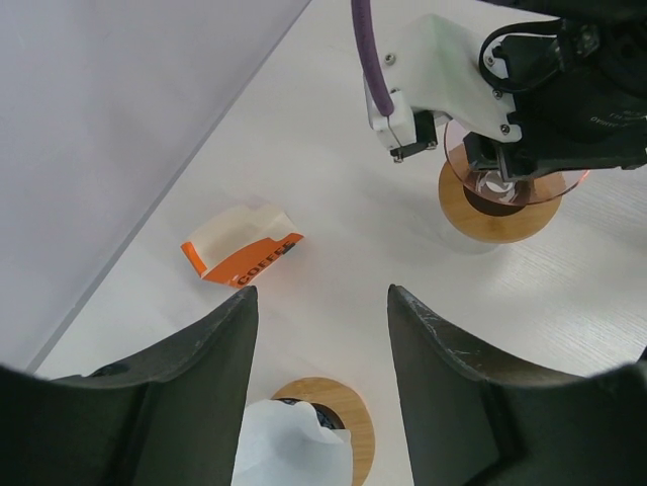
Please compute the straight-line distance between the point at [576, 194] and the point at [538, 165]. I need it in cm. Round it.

38 centimeters

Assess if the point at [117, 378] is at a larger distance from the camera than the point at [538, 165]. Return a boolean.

false

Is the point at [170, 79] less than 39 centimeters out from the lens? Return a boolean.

false

